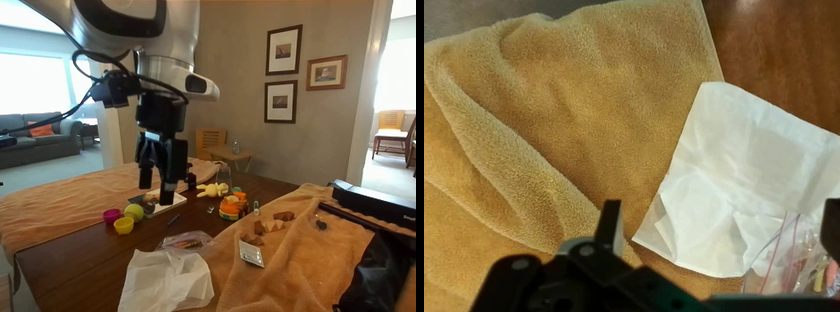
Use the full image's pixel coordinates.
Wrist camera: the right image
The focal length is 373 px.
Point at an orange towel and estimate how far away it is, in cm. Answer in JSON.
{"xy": [611, 105], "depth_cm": 40.5}
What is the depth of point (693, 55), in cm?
38.9
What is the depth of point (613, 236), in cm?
12.6
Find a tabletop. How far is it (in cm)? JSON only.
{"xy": [809, 43], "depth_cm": 38.5}
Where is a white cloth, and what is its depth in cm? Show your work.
Location: (733, 175)
Endpoints: (716, 276), (794, 116)
Span in the image = sqrt((794 - 716)^2 + (276 - 116)^2) = 178 px
True span ≈ 18.5 cm
Distance from the camera = focal length * true span / span in the image = 373 * 18.5 / 178 = 38.8 cm
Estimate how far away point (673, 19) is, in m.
0.38
